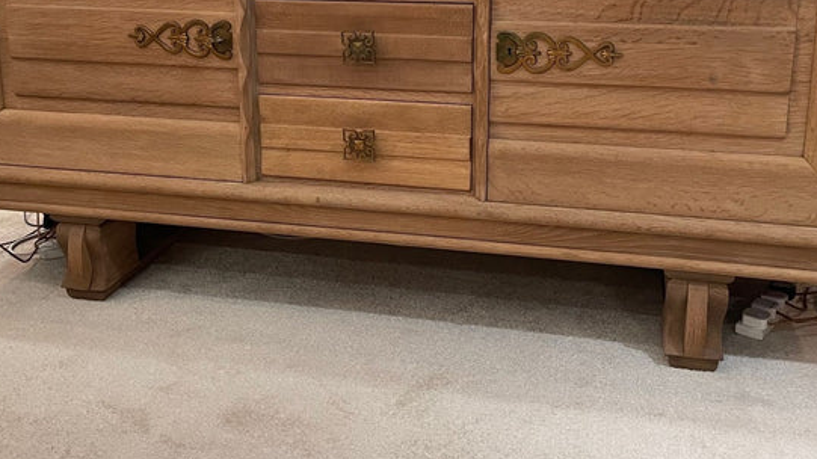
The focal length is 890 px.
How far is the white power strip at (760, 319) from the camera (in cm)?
141.4
